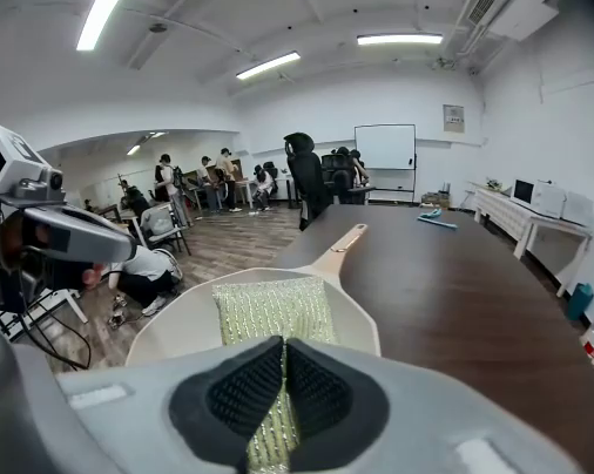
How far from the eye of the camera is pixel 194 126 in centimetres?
328.4

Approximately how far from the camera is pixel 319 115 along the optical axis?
3831 millimetres

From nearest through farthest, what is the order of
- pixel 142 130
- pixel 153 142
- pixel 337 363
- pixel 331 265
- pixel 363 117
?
pixel 337 363 < pixel 331 265 < pixel 142 130 < pixel 363 117 < pixel 153 142

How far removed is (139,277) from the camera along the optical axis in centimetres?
120.5

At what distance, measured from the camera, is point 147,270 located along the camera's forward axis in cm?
128.3

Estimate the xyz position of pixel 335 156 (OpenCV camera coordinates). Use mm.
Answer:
(499, -1039, 2204)

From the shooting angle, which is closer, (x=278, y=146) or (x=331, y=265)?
(x=331, y=265)

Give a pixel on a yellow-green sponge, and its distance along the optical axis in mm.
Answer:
(274,304), 120 mm

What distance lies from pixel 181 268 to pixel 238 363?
2.59 metres

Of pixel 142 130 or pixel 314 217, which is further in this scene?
pixel 142 130

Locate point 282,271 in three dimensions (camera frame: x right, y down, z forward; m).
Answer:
(-0.025, 0.061, 0.306)

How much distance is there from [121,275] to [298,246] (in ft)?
5.34

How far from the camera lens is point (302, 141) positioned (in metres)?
1.23

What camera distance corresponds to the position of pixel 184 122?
3.07 m

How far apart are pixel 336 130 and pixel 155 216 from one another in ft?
13.21

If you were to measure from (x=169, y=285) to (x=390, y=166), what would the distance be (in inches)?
174.14

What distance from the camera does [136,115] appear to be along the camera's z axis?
2.16m

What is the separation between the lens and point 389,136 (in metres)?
3.38
